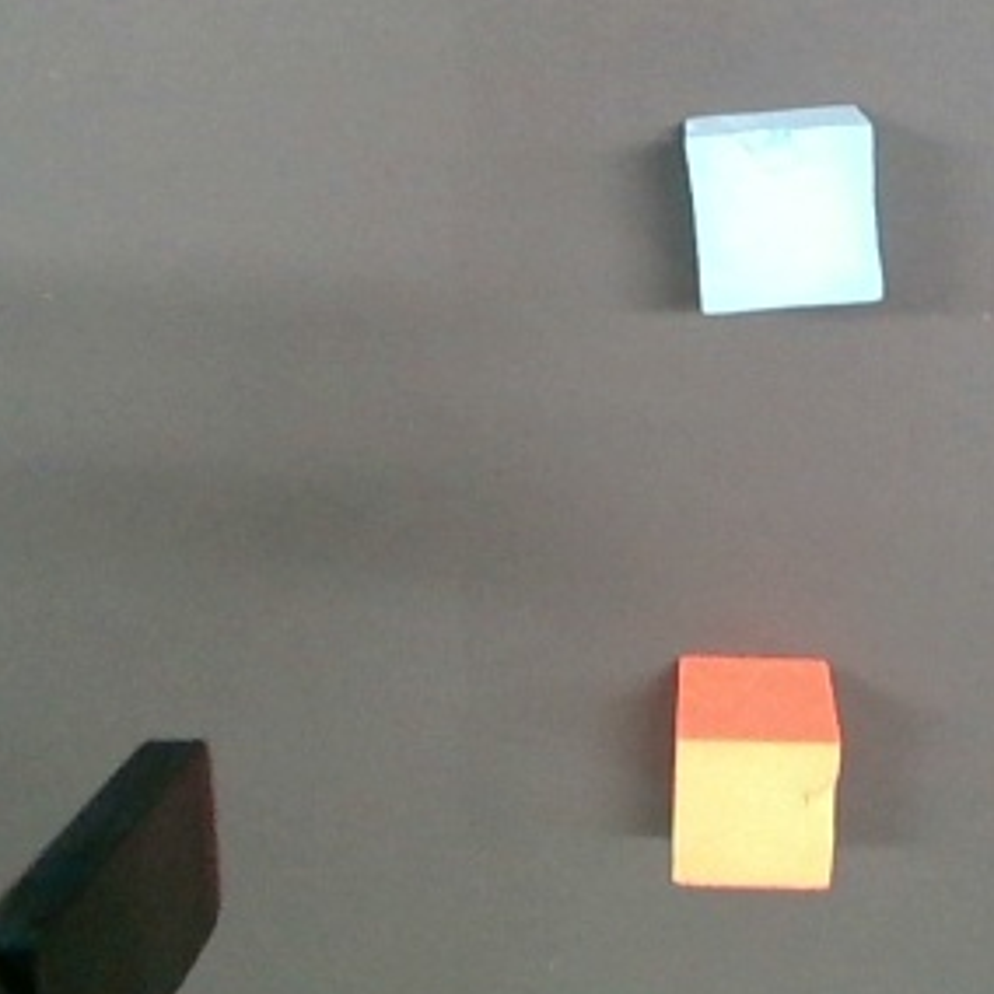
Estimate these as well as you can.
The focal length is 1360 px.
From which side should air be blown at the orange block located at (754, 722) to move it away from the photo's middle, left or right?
left

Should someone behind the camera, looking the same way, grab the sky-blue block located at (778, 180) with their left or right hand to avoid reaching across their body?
right

